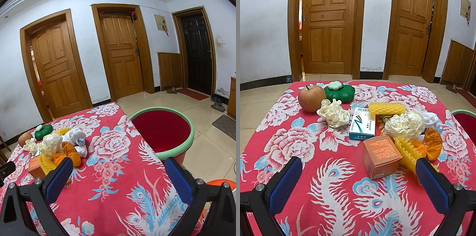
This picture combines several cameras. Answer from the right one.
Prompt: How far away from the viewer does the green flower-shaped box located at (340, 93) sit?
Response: 0.36 m

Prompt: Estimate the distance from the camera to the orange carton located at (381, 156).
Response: 0.18 m

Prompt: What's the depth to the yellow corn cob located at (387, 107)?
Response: 0.27 m

